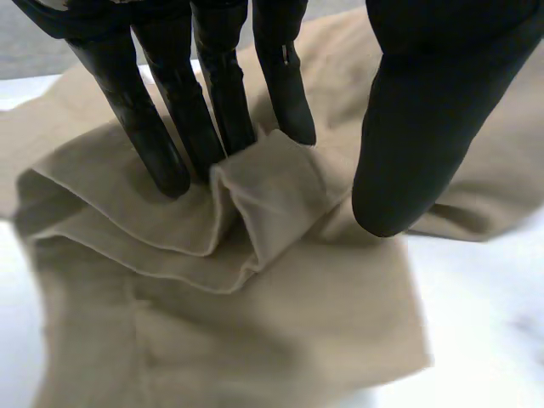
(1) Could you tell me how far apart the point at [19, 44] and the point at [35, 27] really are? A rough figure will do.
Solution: 4 centimeters.
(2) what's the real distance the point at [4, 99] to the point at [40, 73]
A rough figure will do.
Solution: 13 centimeters.
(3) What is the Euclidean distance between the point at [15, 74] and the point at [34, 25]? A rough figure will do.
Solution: 8 centimeters.
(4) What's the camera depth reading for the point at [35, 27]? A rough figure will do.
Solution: 53 centimeters.
